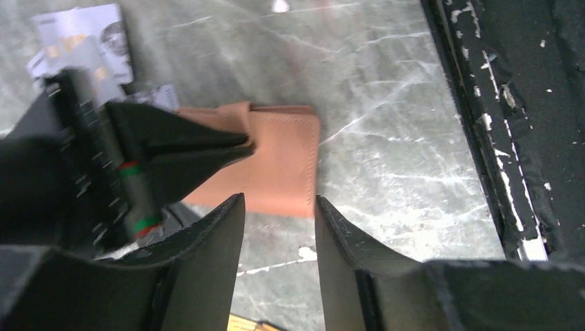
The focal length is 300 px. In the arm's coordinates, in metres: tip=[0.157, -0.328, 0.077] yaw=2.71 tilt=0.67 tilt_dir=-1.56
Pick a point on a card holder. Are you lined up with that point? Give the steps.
Card holder: at (273, 176)
Where the gripper would land if lowered straight down: (309, 171)
Error right in the image ≈ -0.025 m
Error up in the image ≈ -0.006 m
Image right, in the arm's axes = (cos(yaw), sin(yaw)) = (cos(2.71), sin(2.71)) = (-0.908, 0.418)
Image up, in the arm's axes = (-sin(yaw), cos(yaw)) = (-0.418, -0.908)
Move = error right × image right + error up × image up = -0.025 × (-0.908, 0.418) + (-0.006) × (-0.418, -0.908) = (0.025, -0.005) m
Goal = tip + move = (0.157, -0.328) + (0.025, -0.005) = (0.182, -0.333) m
Distance to move = √(0.025² + (-0.005)²) = 0.025 m
Lined up (within 0.02 m)? 0.025 ≥ 0.02, so no
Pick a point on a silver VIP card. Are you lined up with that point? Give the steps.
Silver VIP card: at (63, 27)
Where the gripper would land if lowered straight down: (309, 171)
Error right in the image ≈ -0.196 m
Error up in the image ≈ 0.097 m
Image right, in the arm's axes = (cos(yaw), sin(yaw)) = (cos(2.71), sin(2.71)) = (-0.908, 0.418)
Image up, in the arm's axes = (-sin(yaw), cos(yaw)) = (-0.418, -0.908)
Move = error right × image right + error up × image up = -0.196 × (-0.908, 0.418) + 0.097 × (-0.418, -0.908) = (0.137, -0.170) m
Goal = tip + move = (0.157, -0.328) + (0.137, -0.170) = (0.294, -0.498) m
Distance to move = √(0.137² + (-0.170)²) = 0.218 m
Lined up (within 0.02 m)? 0.218 ≥ 0.02, so no
